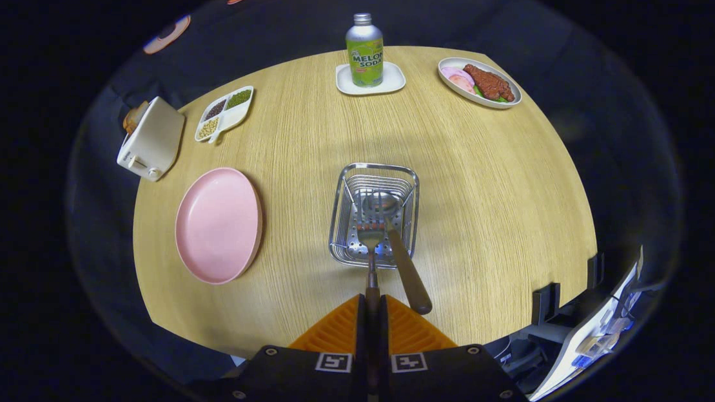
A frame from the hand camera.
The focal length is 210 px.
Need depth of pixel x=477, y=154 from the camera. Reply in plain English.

Seen from the camera, pixel x=477, y=154 lies at a depth of 12 in.

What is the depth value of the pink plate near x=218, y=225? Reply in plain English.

As far as I can tell, the pink plate near x=218, y=225 is 12 in from the camera.

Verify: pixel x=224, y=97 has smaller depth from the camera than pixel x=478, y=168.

No

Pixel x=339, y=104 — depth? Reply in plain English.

Pixel x=339, y=104 sits 14 in from the camera.

